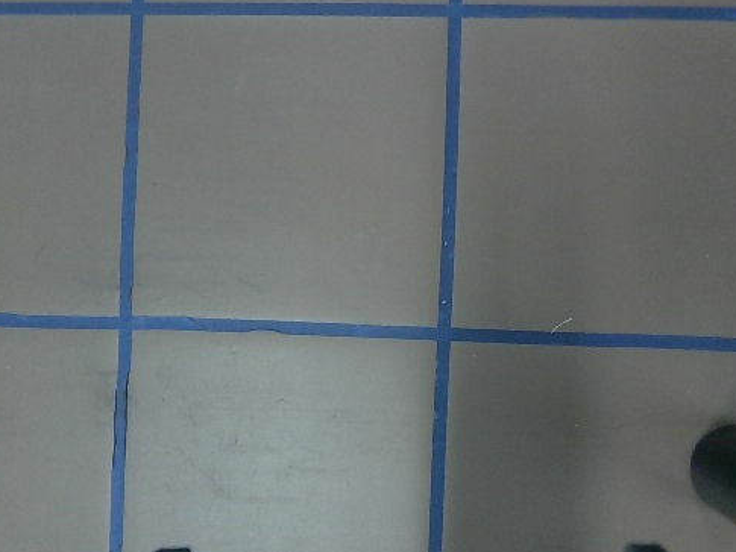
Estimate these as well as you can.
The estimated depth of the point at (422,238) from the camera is 0.523 m.
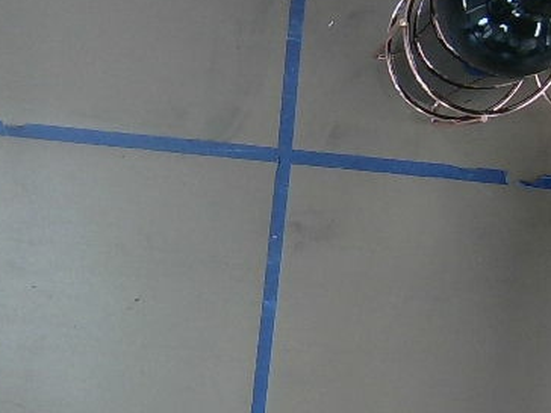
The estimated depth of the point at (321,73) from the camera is 0.476 m.
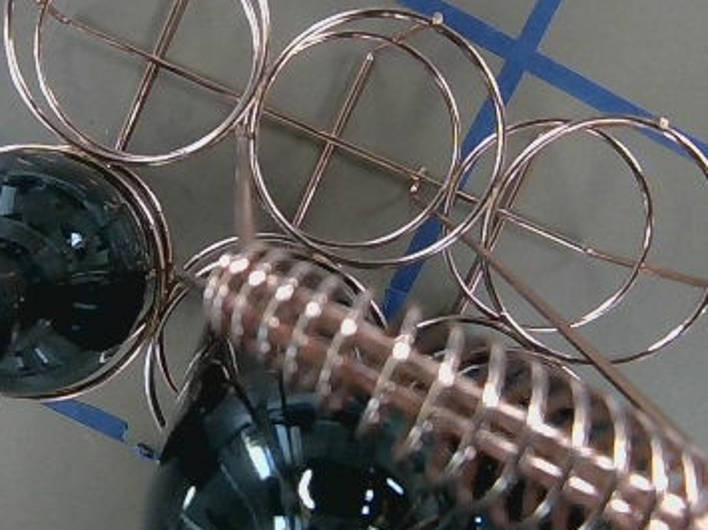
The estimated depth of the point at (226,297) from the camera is 0.120 m.
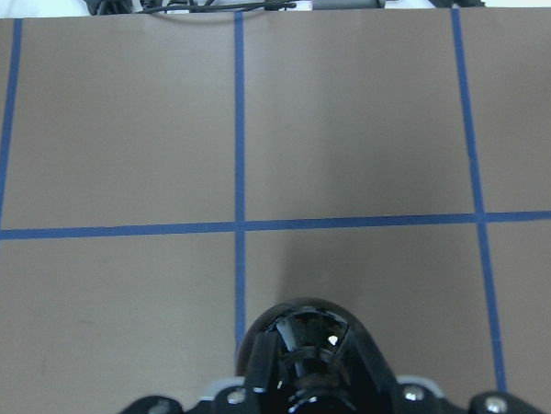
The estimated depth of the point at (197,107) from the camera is 0.449 m.
